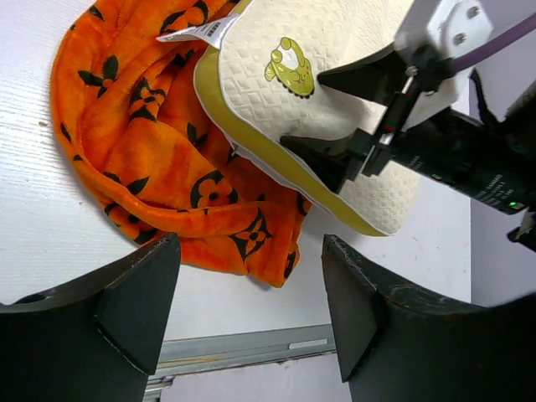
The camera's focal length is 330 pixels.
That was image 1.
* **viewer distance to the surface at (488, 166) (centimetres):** 24.4
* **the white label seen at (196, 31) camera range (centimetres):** 29.8
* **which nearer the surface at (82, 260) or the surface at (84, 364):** surface at (84, 364)
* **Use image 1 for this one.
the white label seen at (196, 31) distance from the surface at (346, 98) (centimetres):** 16.3
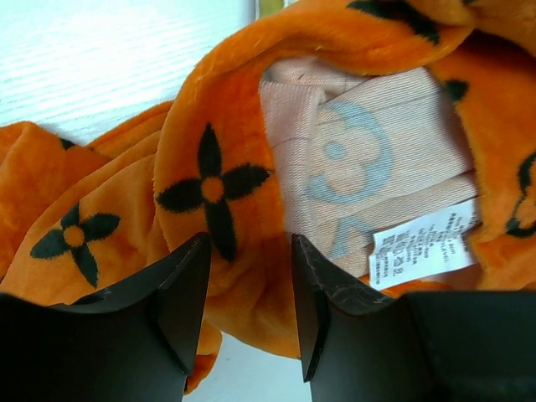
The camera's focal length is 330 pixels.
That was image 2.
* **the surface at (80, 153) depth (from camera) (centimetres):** 21.2
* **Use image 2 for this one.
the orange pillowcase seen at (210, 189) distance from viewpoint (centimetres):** 15.4
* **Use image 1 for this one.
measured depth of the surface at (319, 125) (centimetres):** 32.4
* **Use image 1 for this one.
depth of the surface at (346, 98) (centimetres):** 34.5
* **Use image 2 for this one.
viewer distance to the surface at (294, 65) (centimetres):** 15.1
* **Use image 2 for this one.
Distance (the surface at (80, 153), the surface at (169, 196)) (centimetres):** 10.3
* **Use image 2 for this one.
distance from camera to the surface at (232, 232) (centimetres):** 15.8
